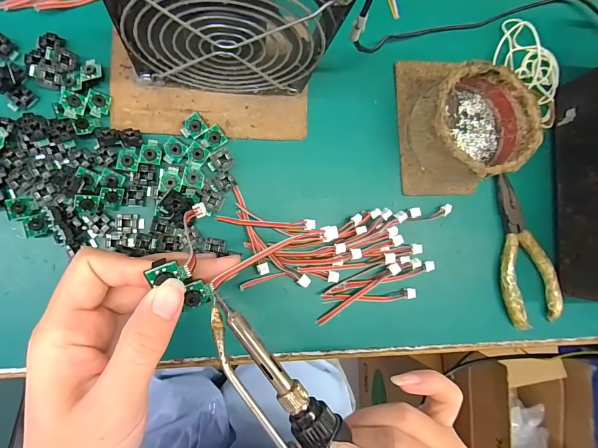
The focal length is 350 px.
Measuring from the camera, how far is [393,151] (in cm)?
29.4

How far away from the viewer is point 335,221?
0.911 feet

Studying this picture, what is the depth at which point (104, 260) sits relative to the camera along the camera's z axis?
145 millimetres

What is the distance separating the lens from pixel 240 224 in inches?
10.19

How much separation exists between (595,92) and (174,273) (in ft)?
1.112

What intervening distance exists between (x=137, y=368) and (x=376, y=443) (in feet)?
0.384

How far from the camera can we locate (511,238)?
307 millimetres

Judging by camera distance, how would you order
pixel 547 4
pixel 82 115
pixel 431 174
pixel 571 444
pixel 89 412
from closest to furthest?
pixel 89 412, pixel 82 115, pixel 431 174, pixel 547 4, pixel 571 444

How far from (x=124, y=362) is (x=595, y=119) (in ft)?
1.184

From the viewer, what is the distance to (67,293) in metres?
0.138

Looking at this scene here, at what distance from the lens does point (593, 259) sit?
291mm

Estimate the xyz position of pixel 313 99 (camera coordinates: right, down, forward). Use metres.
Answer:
(0.010, -0.097, 0.278)

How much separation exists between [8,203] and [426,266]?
304mm

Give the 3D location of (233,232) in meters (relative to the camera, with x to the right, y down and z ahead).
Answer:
(-0.049, 0.006, 0.259)

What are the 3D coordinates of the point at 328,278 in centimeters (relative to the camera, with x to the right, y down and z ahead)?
(2.1, 4.1, 27.0)

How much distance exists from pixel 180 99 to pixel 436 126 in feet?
0.608

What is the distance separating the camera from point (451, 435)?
0.648 feet

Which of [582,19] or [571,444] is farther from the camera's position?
[571,444]

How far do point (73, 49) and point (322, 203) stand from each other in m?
0.213

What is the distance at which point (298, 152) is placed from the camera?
0.901ft

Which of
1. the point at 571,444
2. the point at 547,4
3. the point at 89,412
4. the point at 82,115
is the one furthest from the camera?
the point at 571,444

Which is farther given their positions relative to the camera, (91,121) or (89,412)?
(91,121)

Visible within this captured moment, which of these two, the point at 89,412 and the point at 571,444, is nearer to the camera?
the point at 89,412
